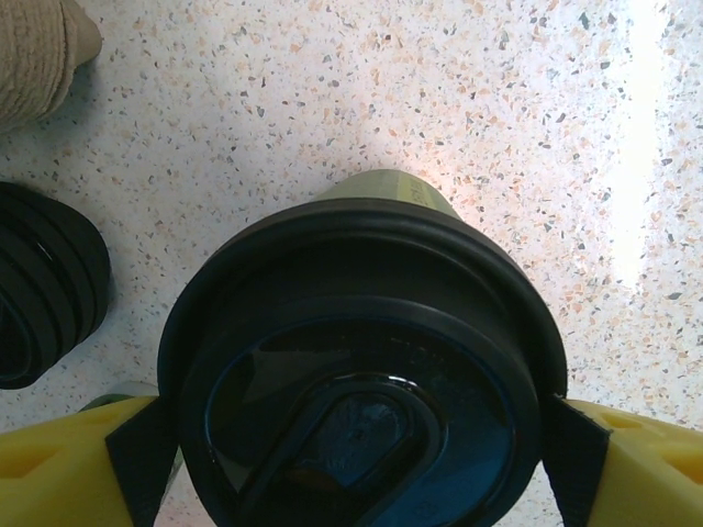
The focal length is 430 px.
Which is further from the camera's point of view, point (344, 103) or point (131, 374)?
point (131, 374)

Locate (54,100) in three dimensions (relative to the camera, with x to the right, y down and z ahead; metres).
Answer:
(-0.105, -0.057, 0.149)

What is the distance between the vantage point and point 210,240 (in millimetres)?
212

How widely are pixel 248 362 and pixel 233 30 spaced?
150 mm

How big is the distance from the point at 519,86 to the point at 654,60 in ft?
0.157

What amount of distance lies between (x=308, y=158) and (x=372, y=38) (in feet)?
0.180

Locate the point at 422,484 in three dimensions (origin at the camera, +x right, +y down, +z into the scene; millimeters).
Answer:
(15, 46, 89)

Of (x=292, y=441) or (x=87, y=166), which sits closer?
(x=292, y=441)

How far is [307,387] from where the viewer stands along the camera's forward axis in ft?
0.265

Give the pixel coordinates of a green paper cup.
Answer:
(395,188)

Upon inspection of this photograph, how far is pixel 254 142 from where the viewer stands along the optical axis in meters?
0.190

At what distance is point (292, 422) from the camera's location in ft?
0.270

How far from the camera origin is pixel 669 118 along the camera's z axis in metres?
0.164

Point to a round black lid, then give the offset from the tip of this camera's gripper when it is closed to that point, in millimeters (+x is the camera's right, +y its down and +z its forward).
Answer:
(363,372), offset (1, -14, -15)

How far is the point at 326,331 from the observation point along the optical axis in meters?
0.076

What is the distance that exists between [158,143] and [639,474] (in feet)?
0.680

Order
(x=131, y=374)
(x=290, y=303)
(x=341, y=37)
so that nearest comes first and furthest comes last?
(x=290, y=303)
(x=341, y=37)
(x=131, y=374)

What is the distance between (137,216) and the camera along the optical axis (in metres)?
0.213

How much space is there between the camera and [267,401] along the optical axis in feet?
0.271
